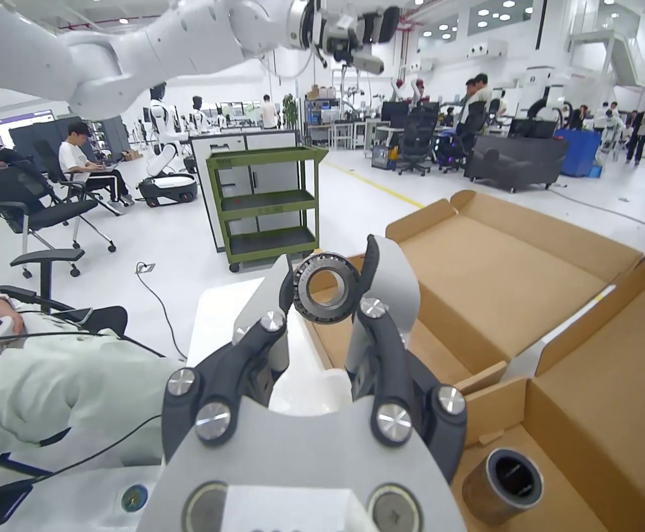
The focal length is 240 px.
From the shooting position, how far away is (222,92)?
189.52 inches

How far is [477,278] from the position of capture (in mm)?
403

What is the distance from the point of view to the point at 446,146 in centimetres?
348.7

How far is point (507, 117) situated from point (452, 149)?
0.73 m

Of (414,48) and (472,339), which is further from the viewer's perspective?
(414,48)

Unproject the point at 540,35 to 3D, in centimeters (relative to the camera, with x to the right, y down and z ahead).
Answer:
(371.5, -368.2, 345.0)

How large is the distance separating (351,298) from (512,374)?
30.4cm

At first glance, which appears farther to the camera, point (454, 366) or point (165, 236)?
point (165, 236)

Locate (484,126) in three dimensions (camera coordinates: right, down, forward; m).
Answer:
(2.236, -1.738, 3.081)

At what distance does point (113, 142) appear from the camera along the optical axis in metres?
4.14

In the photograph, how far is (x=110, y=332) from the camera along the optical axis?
52.8cm

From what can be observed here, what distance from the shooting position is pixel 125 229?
7.592ft

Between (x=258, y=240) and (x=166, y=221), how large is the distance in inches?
53.45

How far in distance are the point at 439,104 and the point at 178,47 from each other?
394.6 centimetres

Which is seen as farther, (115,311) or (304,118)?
(304,118)

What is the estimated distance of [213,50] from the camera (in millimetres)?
383

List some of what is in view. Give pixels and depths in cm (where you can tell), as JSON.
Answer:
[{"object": "steel bearing ring", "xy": [326, 294]}, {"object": "green cart", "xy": [264, 202], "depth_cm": 154.8}, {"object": "dark metal sleeve", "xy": [503, 483], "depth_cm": 20.0}]

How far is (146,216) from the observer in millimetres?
2613
